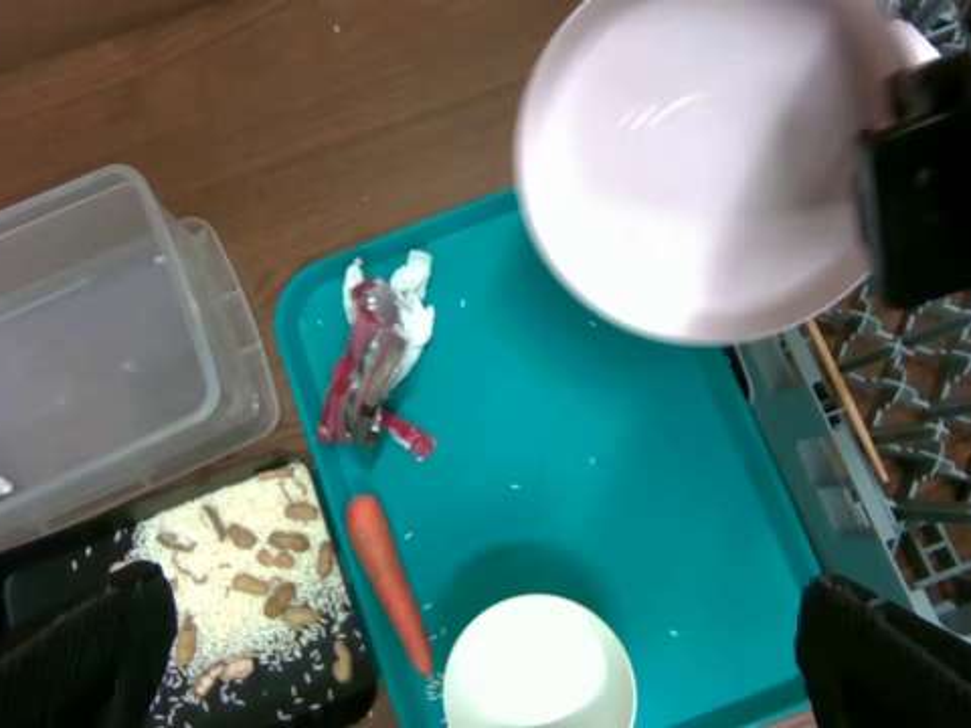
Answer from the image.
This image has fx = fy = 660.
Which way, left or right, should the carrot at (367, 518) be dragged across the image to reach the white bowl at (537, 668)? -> Right
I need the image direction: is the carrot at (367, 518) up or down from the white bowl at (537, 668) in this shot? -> Up
